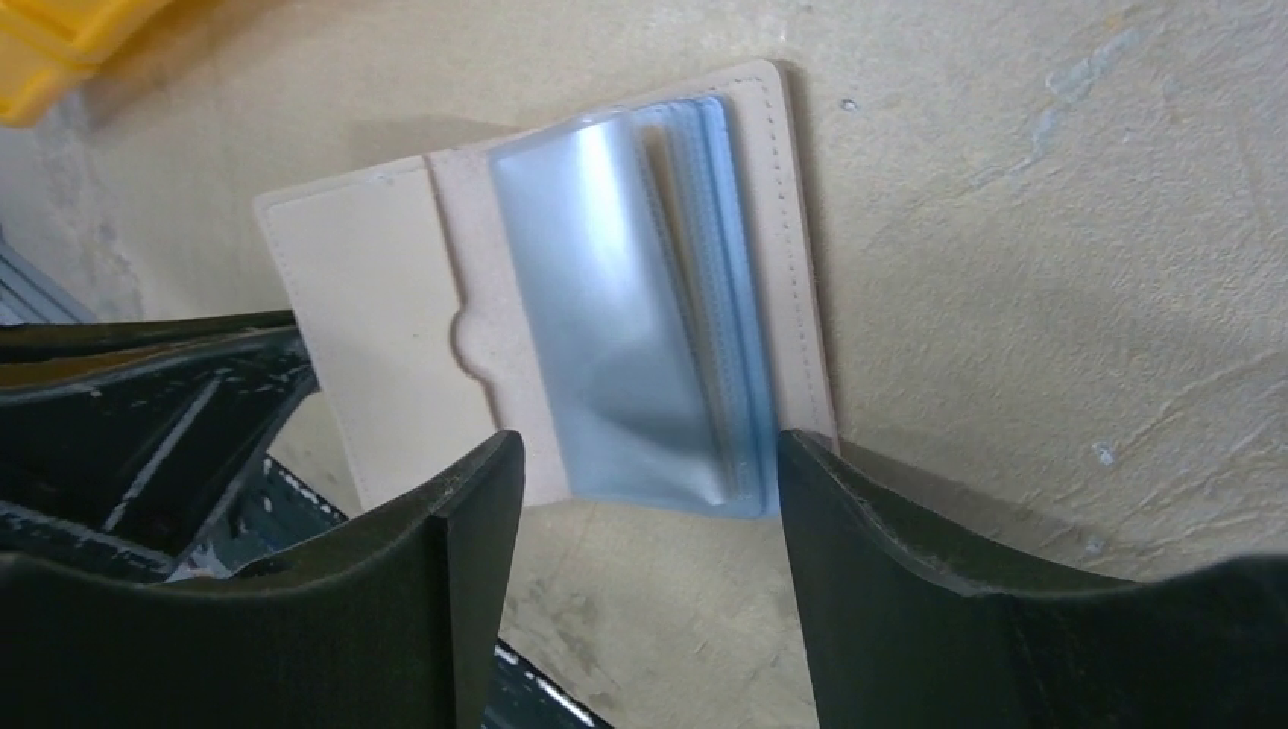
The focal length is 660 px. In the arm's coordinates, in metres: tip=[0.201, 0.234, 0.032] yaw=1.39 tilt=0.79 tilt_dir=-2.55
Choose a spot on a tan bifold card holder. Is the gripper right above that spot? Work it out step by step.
Tan bifold card holder: pixel (386, 234)
Spot straight below the gripper: (678, 424)
Error right in the picture ≈ -0.088 m
Error up in the picture ≈ 0.039 m
Picture right, in the arm's axes = (cos(yaw), sin(yaw)) = (cos(1.39), sin(1.39)) = (0.180, 0.984)
Picture up, in the arm's axes = (-sin(yaw), cos(yaw)) = (-0.984, 0.180)
Move = error right * picture right + error up * picture up = -0.088 * (0.180, 0.984) + 0.039 * (-0.984, 0.180) = (-0.054, -0.080) m
Goal = tip + move = (0.201, 0.234) + (-0.054, -0.080) = (0.147, 0.154) m
Distance to move = sqrt((-0.054)^2 + (-0.080)^2) = 0.097 m
Lined up (within 0.02 m)? 0.097 >= 0.02, so no
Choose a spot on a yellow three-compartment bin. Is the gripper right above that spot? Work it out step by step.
Yellow three-compartment bin: pixel (59, 34)
Spot straight below the gripper: (678, 424)
Error right in the picture ≈ -0.238 m
Error up in the picture ≈ 0.098 m
Picture right, in the arm's axes = (cos(yaw), sin(yaw)) = (cos(1.39), sin(1.39)) = (0.180, 0.984)
Picture up, in the arm's axes = (-sin(yaw), cos(yaw)) = (-0.984, 0.180)
Move = error right * picture right + error up * picture up = -0.238 * (0.180, 0.984) + 0.098 * (-0.984, 0.180) = (-0.139, -0.217) m
Goal = tip + move = (0.201, 0.234) + (-0.139, -0.217) = (0.062, 0.017) m
Distance to move = sqrt((-0.139)^2 + (-0.217)^2) = 0.258 m
Lined up (within 0.02 m)? 0.258 >= 0.02, so no
